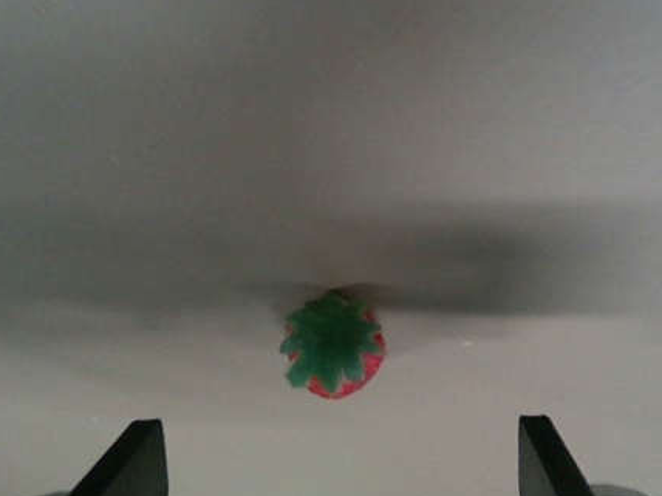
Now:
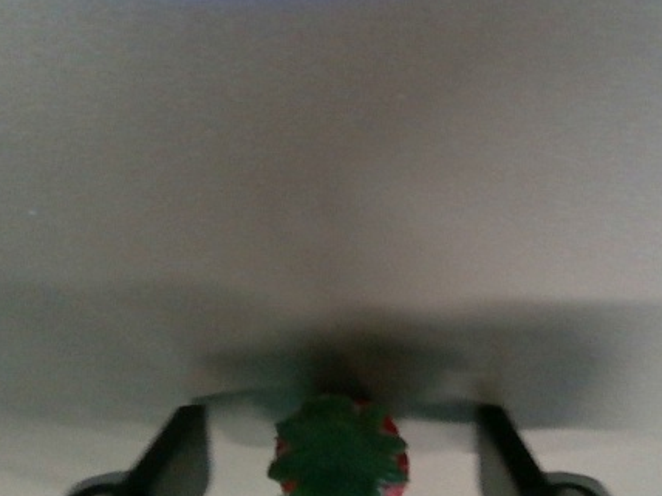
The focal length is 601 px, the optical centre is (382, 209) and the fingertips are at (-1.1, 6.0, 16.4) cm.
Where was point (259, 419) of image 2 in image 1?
[273, 315]
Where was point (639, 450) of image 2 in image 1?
[584, 332]
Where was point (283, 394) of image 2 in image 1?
[291, 294]
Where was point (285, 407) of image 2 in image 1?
[292, 302]
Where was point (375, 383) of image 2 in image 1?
[363, 283]
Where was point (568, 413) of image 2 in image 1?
[522, 302]
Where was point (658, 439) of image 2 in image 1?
[597, 322]
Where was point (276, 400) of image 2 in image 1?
[285, 299]
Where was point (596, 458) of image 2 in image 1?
[550, 341]
